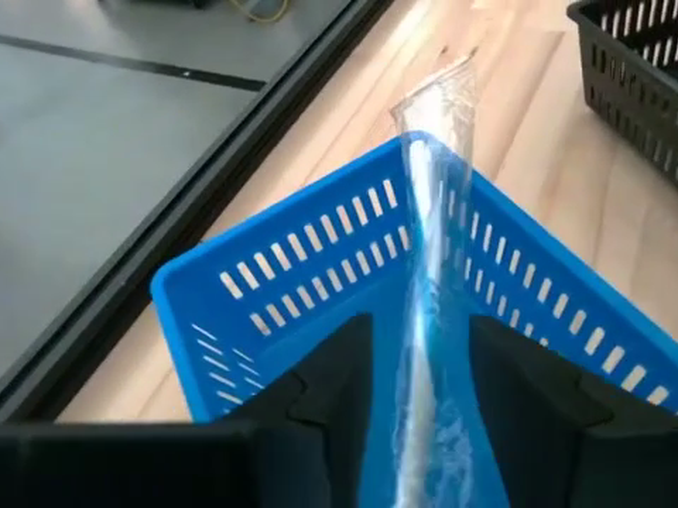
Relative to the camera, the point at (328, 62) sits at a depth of 30.3 cm.
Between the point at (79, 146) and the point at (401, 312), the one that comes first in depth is the point at (401, 312).
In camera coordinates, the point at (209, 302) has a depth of 17.3 cm.
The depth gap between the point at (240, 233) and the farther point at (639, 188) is 3.0 cm.
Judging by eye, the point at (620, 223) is 18.8 cm from the camera.
